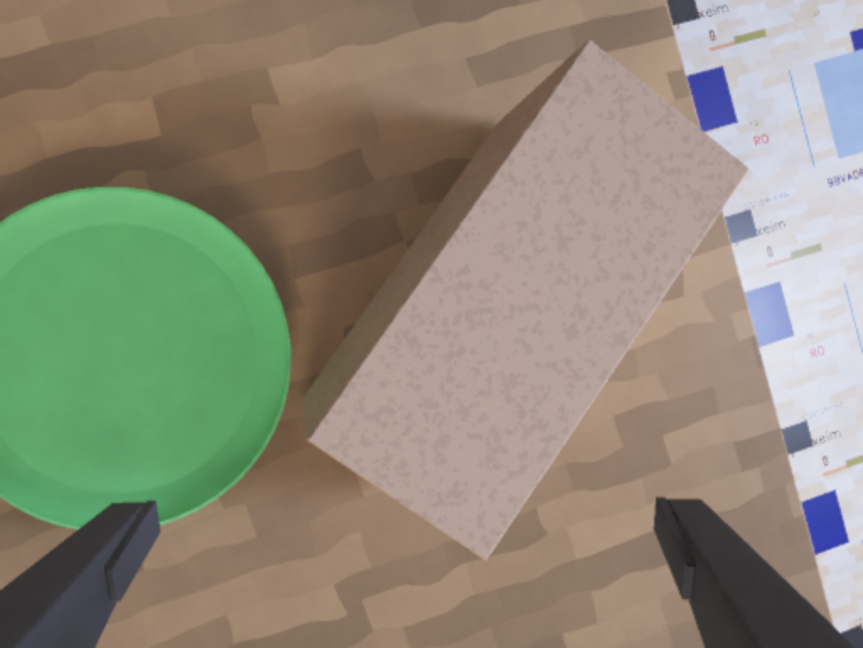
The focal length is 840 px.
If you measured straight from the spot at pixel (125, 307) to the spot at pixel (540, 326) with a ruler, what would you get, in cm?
25.6 cm.
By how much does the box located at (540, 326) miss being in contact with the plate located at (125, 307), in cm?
1.0 cm.
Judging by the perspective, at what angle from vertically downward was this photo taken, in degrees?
9 deg.
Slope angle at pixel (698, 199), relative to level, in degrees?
0 deg.
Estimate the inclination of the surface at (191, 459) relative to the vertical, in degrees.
90 deg.
